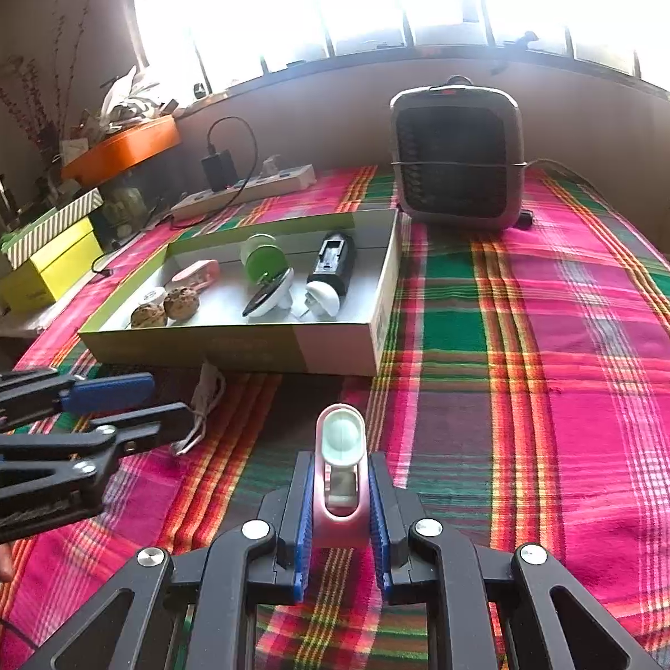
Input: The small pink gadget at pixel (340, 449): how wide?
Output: roughly 17 mm
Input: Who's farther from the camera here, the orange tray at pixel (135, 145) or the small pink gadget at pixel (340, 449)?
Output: the orange tray
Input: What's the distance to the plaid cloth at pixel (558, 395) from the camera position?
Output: roughly 146 mm
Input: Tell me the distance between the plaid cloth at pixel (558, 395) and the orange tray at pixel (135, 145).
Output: roughly 733 mm
